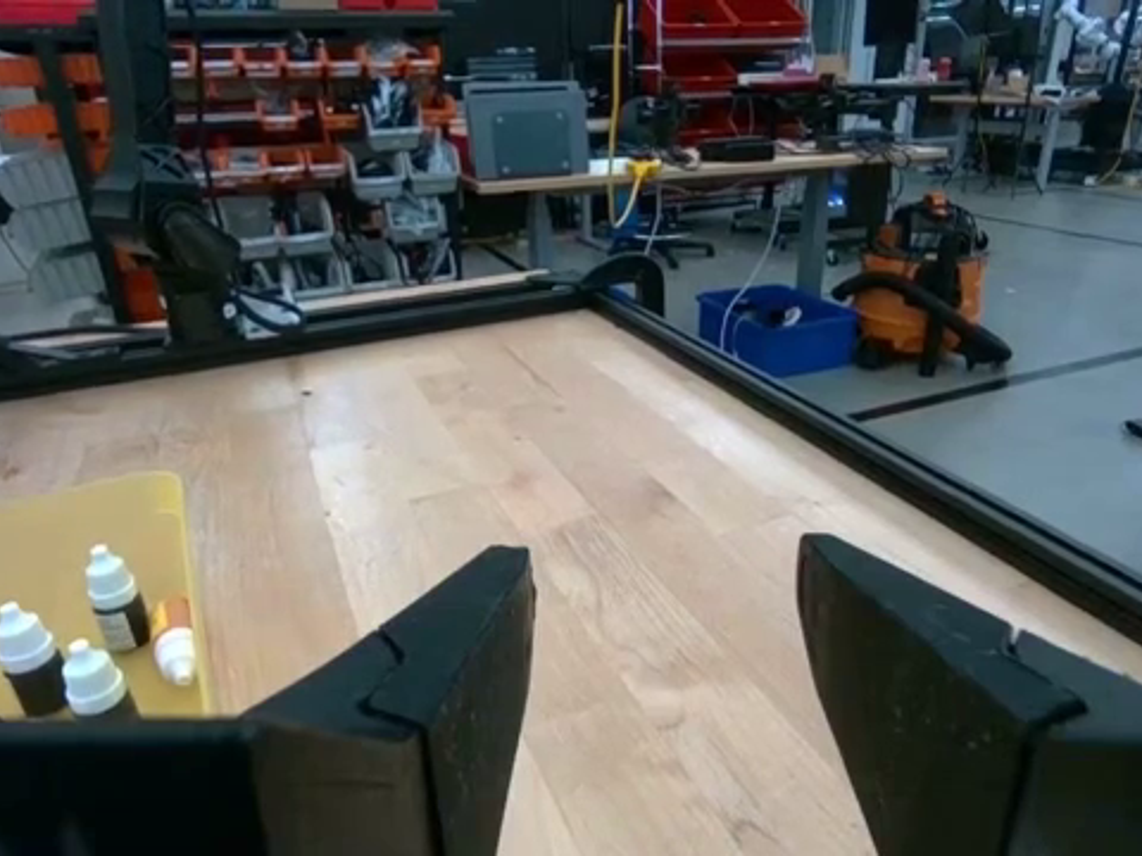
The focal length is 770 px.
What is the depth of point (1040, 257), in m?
4.04
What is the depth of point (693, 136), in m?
3.04
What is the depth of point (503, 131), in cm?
220.5
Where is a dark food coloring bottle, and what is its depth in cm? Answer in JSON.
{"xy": [117, 598], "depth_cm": 31.3}
